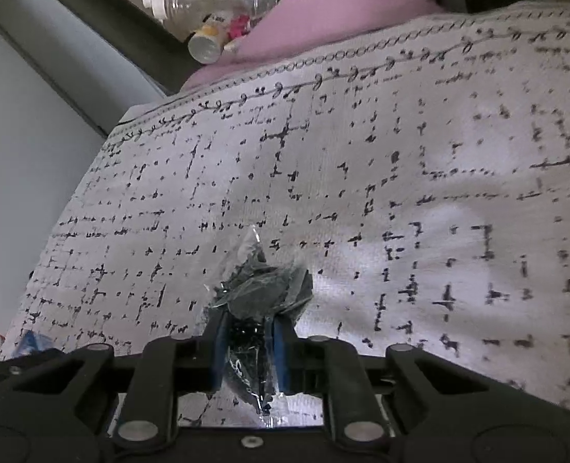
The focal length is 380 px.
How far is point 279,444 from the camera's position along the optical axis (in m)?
0.06

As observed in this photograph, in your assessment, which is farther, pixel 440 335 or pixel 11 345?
pixel 11 345

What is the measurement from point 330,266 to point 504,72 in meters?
0.19

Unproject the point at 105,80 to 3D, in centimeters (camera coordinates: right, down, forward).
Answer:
(-63.6, -54.6, 120.0)

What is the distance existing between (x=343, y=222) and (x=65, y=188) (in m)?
1.43

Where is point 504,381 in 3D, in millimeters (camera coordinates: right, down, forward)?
(97, 65, 139)

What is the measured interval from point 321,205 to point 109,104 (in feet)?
4.40

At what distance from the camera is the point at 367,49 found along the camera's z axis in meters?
0.33

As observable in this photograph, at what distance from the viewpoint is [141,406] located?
61 mm

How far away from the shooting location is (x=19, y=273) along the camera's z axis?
1160 millimetres

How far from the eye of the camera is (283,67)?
0.37m

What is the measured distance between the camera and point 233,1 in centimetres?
57.0

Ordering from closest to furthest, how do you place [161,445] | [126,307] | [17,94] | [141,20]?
[161,445] < [126,307] < [141,20] < [17,94]

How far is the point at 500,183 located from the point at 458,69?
11.1 cm

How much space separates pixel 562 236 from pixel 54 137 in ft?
5.21

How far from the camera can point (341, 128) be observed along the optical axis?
0.30 m

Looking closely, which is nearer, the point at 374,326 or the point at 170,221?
the point at 374,326

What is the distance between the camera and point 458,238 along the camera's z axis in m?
0.19

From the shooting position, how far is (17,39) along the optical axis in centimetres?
106.7

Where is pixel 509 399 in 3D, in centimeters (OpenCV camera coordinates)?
(4.4, 3.2, 6.1)

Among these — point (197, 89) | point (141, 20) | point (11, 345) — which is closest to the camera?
point (11, 345)

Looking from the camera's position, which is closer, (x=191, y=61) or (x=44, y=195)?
(x=191, y=61)

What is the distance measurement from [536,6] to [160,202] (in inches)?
16.33
